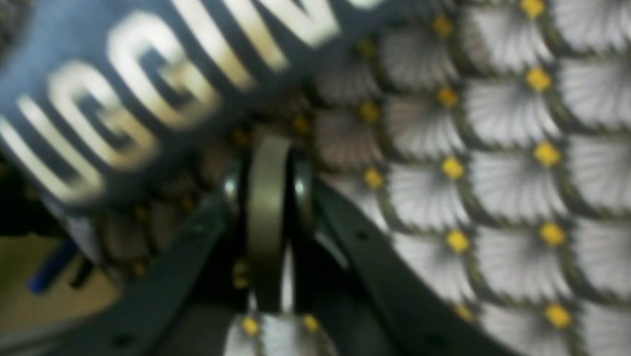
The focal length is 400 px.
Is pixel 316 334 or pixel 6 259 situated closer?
pixel 316 334

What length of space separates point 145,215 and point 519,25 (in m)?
0.17

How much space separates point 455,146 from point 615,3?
0.07m

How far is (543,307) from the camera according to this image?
0.452ft

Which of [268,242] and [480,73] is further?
[480,73]

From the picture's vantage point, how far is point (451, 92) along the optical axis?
15.4 cm

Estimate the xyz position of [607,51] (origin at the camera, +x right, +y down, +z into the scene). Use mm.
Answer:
(97, -42, 142)

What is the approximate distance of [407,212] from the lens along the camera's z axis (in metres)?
0.15

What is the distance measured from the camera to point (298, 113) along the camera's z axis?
169 millimetres

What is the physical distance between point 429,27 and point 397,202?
68 millimetres

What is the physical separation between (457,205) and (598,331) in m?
0.06

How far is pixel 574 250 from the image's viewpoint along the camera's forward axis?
137 mm

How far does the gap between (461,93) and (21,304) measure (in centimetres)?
155.8

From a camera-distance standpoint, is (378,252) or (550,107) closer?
(378,252)

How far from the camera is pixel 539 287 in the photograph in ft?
0.46

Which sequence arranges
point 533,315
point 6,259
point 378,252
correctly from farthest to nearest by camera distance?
point 6,259 → point 533,315 → point 378,252

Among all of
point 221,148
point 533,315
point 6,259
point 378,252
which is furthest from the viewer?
point 6,259

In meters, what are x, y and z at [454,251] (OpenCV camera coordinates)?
(0.050, 0.027, 0.146)

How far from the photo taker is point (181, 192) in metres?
0.18

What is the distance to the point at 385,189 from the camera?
0.507 feet

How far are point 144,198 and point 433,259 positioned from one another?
133 mm

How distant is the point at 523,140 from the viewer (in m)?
0.14

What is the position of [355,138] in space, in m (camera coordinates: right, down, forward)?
(0.015, -0.016, 0.160)
